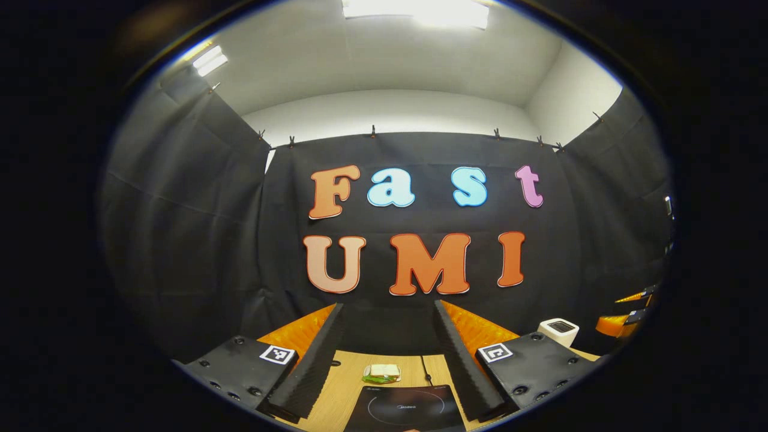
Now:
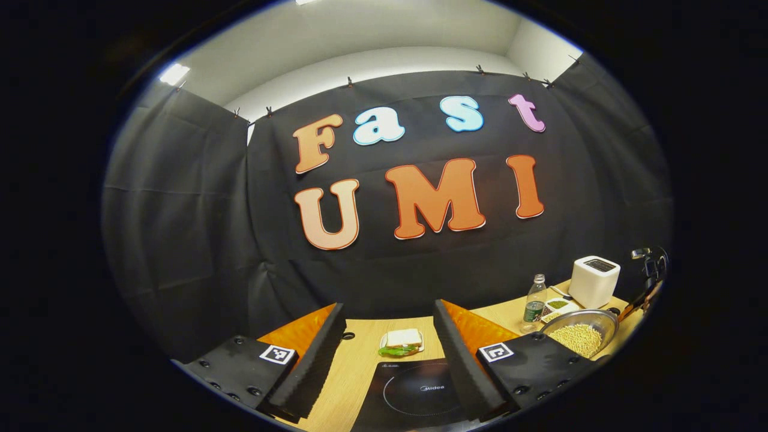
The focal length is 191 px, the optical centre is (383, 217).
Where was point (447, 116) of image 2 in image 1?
[456, 189]
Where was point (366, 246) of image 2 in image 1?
[362, 294]
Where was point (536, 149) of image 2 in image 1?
[528, 225]
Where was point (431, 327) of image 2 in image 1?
[408, 364]
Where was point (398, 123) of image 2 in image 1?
[410, 189]
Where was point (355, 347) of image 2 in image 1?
[341, 372]
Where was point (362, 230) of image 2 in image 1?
[361, 282]
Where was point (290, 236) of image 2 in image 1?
[291, 269]
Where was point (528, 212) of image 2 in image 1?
[508, 282]
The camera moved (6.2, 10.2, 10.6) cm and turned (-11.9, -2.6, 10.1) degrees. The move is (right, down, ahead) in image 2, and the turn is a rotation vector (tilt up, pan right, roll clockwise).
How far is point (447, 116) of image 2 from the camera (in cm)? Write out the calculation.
In image 1: (456, 189)
Lens distortion: too large to triangulate
Depth ≈ 67.5 cm
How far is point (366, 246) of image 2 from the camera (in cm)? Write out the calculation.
In image 1: (362, 294)
Lens distortion: too large to triangulate
Depth ≈ 72.1 cm
